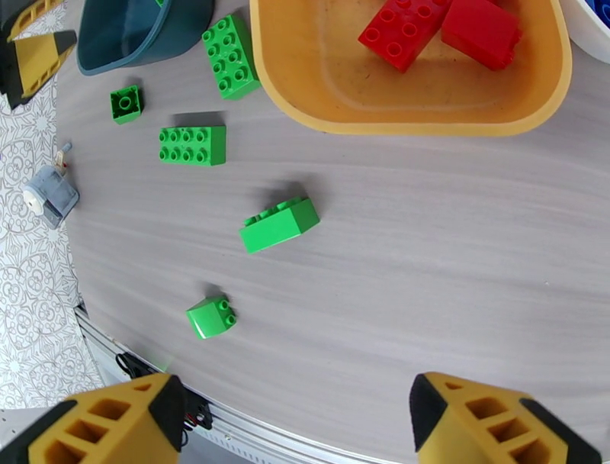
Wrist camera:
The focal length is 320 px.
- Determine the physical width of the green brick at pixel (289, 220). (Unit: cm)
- 2.4 centimeters.
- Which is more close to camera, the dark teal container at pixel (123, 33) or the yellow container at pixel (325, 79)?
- The yellow container.
